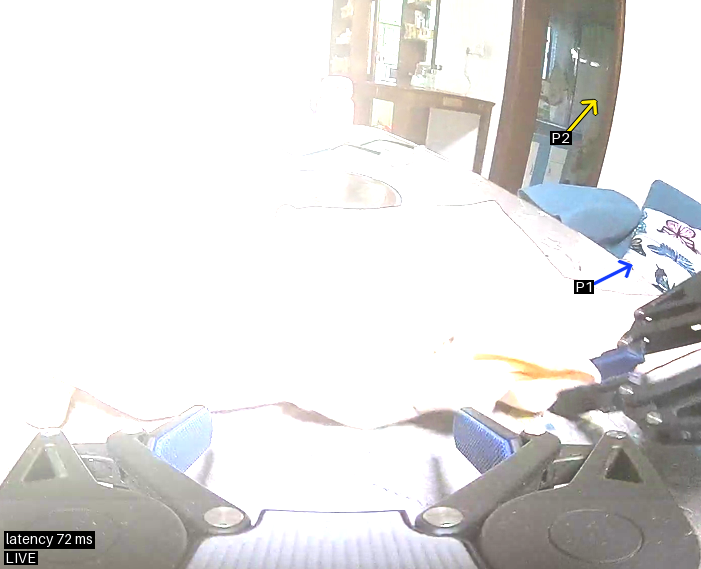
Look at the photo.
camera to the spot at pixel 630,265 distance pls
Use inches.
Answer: 44.9
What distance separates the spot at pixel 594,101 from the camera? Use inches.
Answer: 112.9
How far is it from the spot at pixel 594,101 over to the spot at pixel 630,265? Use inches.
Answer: 112.5
